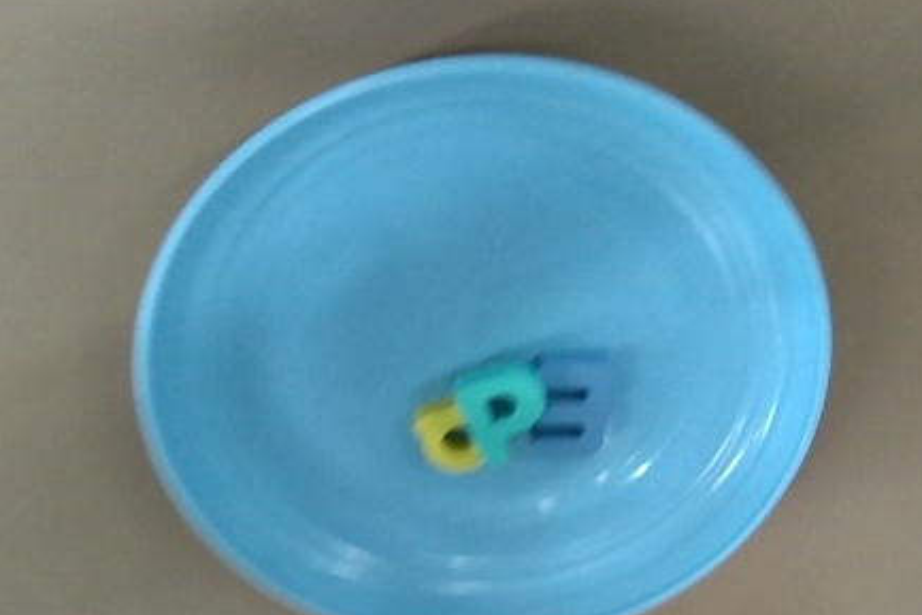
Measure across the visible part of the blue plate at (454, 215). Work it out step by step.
Actual span ≈ 19.1 cm
Opposite edges: (135, 352), (829, 352)
Span in pixels = 829 - 135 = 694 px
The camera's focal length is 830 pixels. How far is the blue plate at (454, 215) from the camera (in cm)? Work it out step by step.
Depth = focal length * actual span / span in pixels = 830 * 19.1 / 694 = 22.8 cm
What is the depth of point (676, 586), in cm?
27.6
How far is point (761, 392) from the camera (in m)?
0.25
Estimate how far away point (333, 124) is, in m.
0.20
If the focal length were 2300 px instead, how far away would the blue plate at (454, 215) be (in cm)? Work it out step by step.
Depth = focal length * actual span / span in pixels = 2300 * 19.1 / 694 = 63.3 cm
